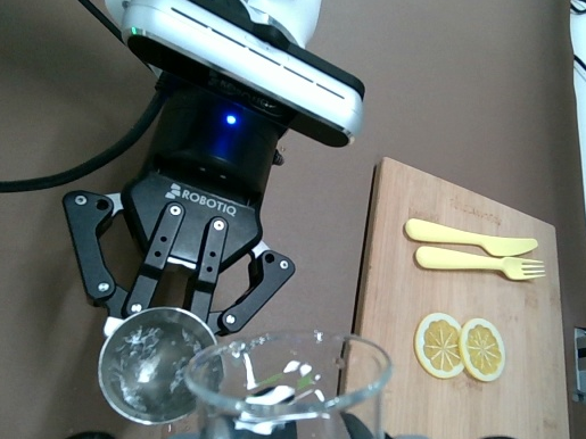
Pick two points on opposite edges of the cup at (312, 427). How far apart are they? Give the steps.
Real size ≈ 4.8 cm
Endpoints: (199, 427), (381, 427)
Apparent size = 381 - 199 = 182 px
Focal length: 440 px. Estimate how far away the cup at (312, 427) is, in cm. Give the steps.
Depth = focal length * real size / apparent size = 440 * 4.8 / 182 = 11.6 cm
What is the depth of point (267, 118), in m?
0.250
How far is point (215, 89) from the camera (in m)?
0.227
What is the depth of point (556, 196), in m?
0.575
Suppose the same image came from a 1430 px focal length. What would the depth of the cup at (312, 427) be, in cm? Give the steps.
Depth = focal length * real size / apparent size = 1430 * 4.8 / 182 = 37.7 cm
